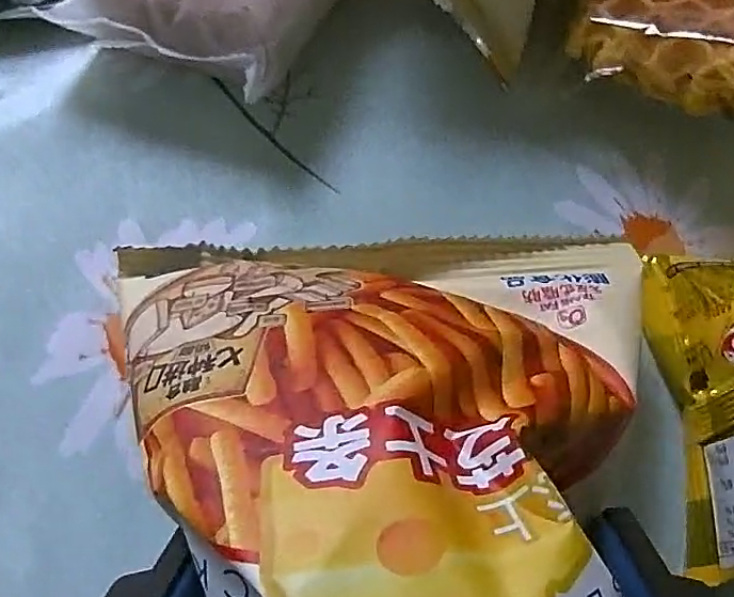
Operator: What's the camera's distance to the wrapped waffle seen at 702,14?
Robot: About 6.5 inches from the camera.
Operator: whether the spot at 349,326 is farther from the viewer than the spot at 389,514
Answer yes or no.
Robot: Yes.
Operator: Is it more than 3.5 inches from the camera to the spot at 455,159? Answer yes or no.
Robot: Yes.
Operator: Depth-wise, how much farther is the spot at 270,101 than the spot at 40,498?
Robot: By about 2.0 inches.
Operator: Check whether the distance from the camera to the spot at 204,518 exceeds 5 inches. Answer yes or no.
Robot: No.
